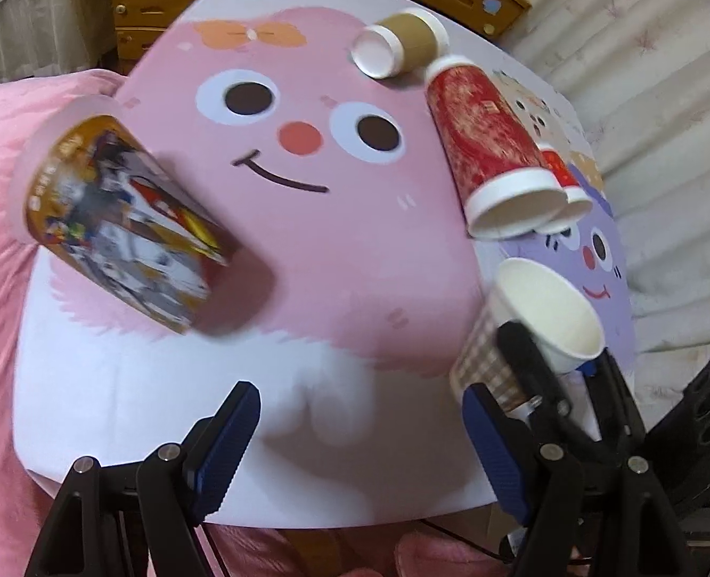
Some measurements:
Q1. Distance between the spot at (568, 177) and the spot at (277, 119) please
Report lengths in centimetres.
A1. 27.4 cm

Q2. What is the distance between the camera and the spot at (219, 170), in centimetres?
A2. 20.1 cm

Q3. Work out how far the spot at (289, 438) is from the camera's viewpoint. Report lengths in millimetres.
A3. 177 mm

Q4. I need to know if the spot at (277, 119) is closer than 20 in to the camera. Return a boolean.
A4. True

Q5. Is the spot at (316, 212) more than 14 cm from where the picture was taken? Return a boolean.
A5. True

